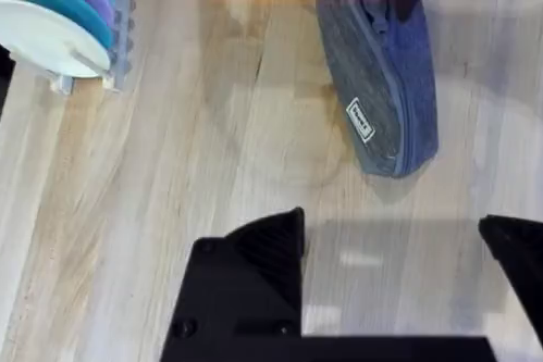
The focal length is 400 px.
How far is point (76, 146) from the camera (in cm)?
45.7
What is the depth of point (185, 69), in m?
0.445
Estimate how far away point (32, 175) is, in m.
0.462
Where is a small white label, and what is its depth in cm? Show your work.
Pixel: (366, 130)
Opposite edges: (350, 102), (369, 139)
Span in the image = sqrt((369 - 350)^2 + (139 - 102)^2) = 42 px
True span ≈ 3.8 cm
Distance from the camera = focal length * true span / span in the image = 400 * 3.8 / 42 = 36.2 cm
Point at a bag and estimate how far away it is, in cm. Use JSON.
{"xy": [373, 28], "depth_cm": 31.0}
